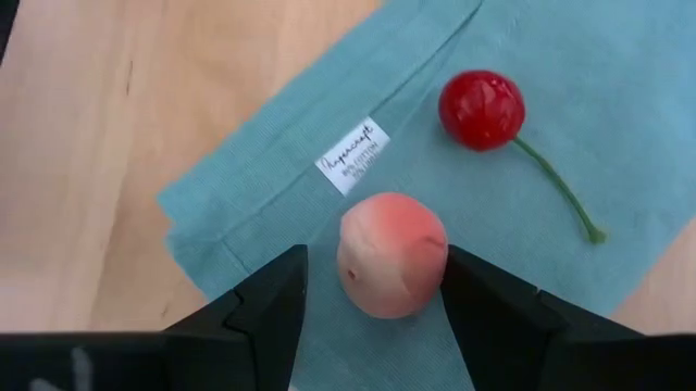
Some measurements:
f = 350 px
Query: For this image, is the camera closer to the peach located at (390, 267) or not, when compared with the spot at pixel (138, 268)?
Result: yes
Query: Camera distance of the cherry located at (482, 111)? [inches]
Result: approximately 4.0 in
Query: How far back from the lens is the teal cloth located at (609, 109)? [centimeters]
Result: approximately 11.3 cm
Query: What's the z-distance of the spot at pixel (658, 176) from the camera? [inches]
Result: approximately 4.3 in
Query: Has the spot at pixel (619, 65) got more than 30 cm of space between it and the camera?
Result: no
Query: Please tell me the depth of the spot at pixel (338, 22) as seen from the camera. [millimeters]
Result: approximately 132 mm
